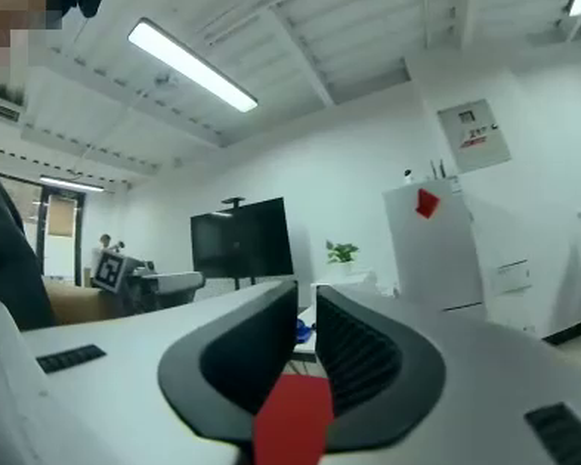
Give me the depth of the spot at pixel x=484, y=16. Use m. Number only.
0.93

What is the depth value of the spot at pixel x=277, y=68? Use m. Number only.
1.73

the spot at pixel x=229, y=225 or the spot at pixel x=309, y=328 nearer to camera
spot at pixel x=309, y=328

Depth to the spot at pixel x=173, y=163, please. Use m. Number only.
3.49

what's the real distance the spot at pixel x=475, y=45 to the spot at pixel x=173, y=163
Use m. Number only.
4.47

Is the spot at pixel x=135, y=102 less than 1 m out from the lens? Yes or no?
No.

Distance, the spot at pixel x=229, y=225 to the spot at pixel x=277, y=68? Use m. Number only.
1.63

How far off is the spot at pixel x=475, y=45 from whoever took this picture? Use m. Number only.
1.18

